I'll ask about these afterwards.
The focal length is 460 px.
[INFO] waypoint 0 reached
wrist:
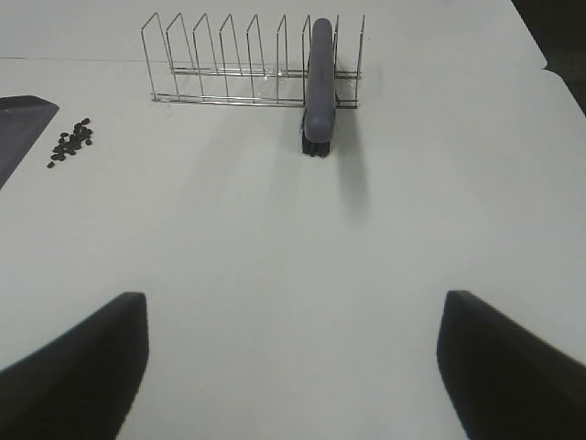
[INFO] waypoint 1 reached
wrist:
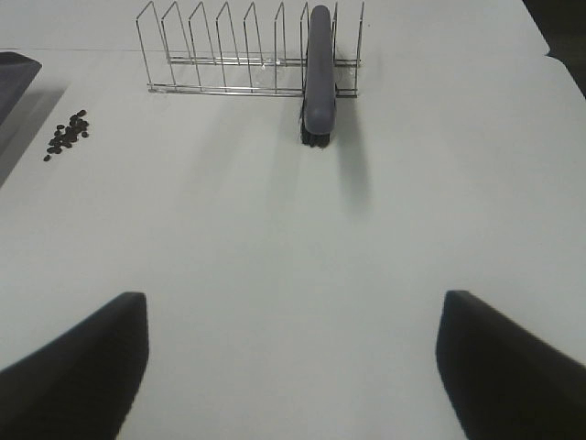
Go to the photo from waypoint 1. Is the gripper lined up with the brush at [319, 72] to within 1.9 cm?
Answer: No.
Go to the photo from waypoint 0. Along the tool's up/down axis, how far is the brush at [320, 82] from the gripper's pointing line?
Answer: Up 1.7 cm.
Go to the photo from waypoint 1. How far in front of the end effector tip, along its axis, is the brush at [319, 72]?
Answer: 41.2 cm.
